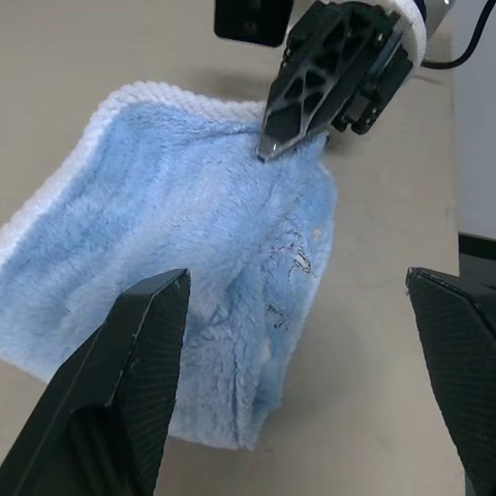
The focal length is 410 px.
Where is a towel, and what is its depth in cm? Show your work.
Location: (162, 196)
Opposite edges: (35, 193), (308, 308)
Span in pixels = sqrt((308 - 35)**2 + (308 - 193)**2) = 296 px
True span ~ 12.7 cm
Depth = focal length * true span / span in pixels = 410 * 12.7 / 296 = 17.6 cm
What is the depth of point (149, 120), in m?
0.197
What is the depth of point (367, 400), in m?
0.159
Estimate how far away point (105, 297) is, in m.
0.163
